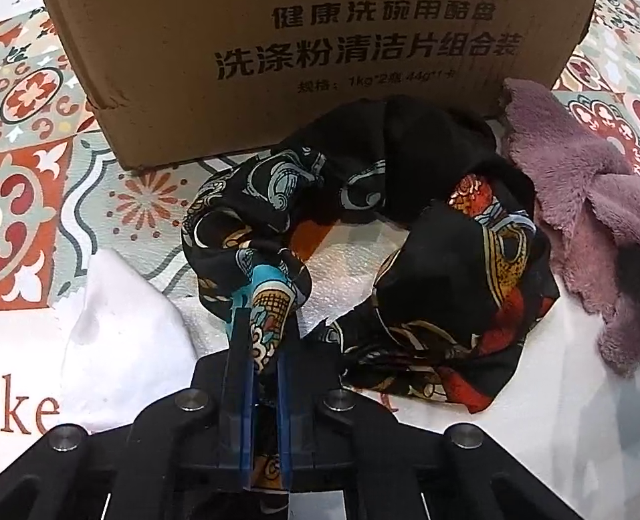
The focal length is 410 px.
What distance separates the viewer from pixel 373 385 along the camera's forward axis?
0.464ft

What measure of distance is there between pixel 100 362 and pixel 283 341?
2.92 inches

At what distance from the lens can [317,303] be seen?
158 mm

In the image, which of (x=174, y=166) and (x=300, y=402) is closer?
(x=300, y=402)

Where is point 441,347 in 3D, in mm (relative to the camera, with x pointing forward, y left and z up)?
(118, -36, -26)

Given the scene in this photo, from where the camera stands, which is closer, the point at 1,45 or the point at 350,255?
the point at 350,255

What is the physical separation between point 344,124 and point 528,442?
143mm

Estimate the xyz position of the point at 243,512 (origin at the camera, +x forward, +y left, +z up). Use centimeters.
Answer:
(10.5, 2.0, -7.6)

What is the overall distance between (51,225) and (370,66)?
161 mm

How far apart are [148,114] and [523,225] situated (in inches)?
5.55

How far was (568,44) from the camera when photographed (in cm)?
15.8

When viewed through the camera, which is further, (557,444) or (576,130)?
(576,130)

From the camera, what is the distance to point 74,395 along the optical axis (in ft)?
0.412

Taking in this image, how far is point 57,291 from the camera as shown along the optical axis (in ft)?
0.496

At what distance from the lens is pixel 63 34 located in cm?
10.0

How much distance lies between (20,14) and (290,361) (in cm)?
39.8

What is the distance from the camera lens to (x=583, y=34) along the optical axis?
5.98 inches

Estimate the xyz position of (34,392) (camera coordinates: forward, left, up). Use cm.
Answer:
(13.1, 11.2, -5.8)

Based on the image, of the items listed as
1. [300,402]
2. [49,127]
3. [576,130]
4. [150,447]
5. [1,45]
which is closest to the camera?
[150,447]

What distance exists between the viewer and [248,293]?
0.125 meters

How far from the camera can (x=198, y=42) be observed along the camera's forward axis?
121 millimetres

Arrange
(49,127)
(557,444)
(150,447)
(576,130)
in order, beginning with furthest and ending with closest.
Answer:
1. (49,127)
2. (576,130)
3. (557,444)
4. (150,447)

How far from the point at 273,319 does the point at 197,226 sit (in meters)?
0.043
